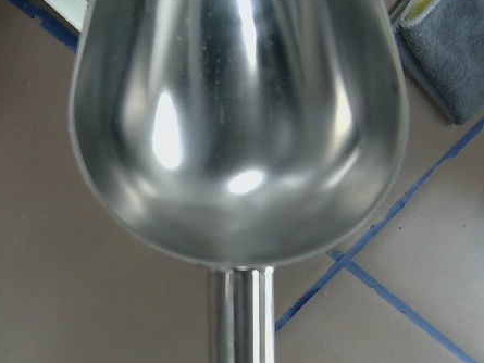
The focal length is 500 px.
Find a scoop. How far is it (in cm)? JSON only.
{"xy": [239, 95], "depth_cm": 11.9}
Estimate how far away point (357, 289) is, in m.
0.495
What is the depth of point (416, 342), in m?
0.552
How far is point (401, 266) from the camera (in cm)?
49.5
